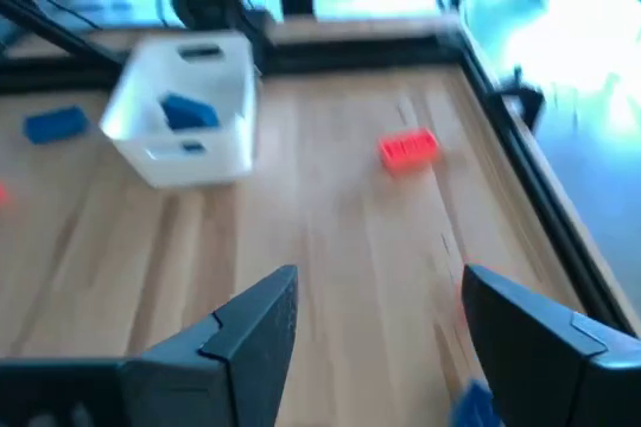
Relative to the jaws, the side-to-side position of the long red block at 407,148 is 6 cm to the right.
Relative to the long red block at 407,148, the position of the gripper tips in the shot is lower.
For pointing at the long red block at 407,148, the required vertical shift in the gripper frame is down.
